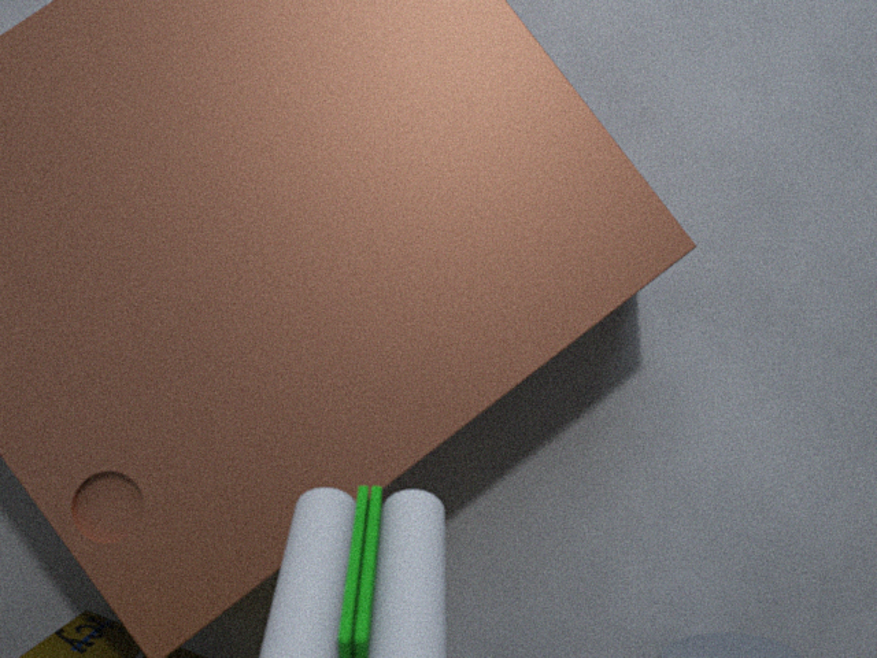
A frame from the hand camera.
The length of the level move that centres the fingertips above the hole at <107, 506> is 3.1 in.
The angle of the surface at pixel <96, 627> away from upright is 0°.
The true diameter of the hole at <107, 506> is 0.8 in.
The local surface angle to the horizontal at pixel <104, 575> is 0°.
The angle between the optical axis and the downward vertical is 6°.
